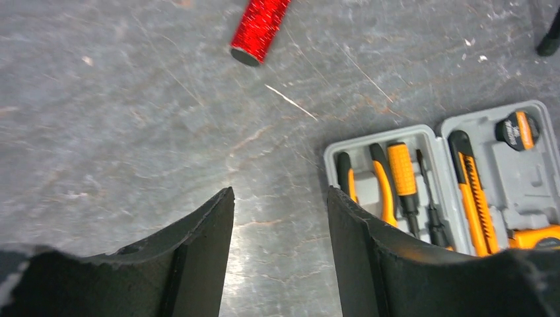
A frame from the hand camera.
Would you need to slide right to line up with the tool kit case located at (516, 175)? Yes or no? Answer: yes
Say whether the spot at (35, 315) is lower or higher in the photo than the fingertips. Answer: lower
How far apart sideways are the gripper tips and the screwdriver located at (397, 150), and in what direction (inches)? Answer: right: 4.8 in
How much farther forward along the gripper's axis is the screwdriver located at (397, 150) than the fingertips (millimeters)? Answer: approximately 117 mm
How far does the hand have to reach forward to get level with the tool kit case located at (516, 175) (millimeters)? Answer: approximately 103 mm
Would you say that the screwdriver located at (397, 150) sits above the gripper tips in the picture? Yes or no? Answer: yes
